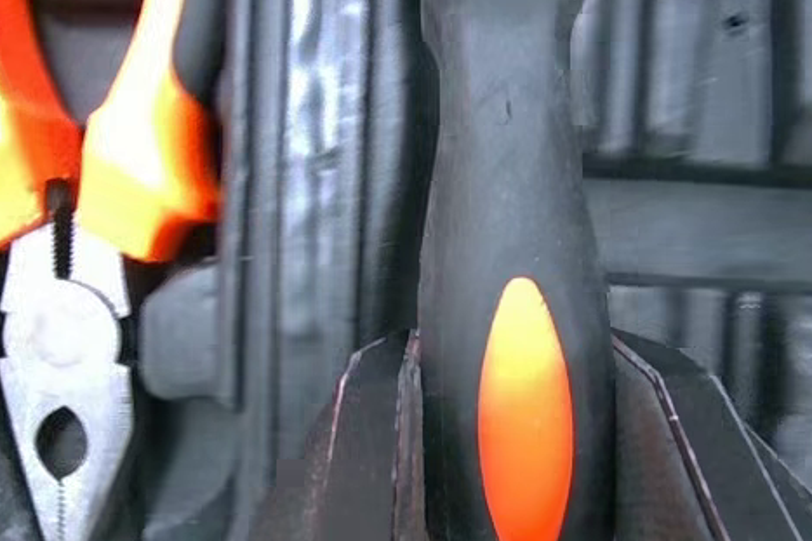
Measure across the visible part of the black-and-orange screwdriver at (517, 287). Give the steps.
Physical size ≈ 2.3 cm
Opposite edges: (417, 293), (603, 283)
Size in pixels = √((603 − 417)² + (293 − 283)²) = 186 px
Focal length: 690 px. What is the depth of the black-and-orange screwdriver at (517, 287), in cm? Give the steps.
Distance from the camera = focal length × physical size / size in pixels = 690 × 2.3 / 186 = 8.5 cm
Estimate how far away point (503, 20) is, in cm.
8.3
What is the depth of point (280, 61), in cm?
10.0
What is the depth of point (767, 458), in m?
0.065
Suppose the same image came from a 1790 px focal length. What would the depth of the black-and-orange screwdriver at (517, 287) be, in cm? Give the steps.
Distance from the camera = focal length × physical size / size in pixels = 1790 × 2.3 / 186 = 22.1 cm
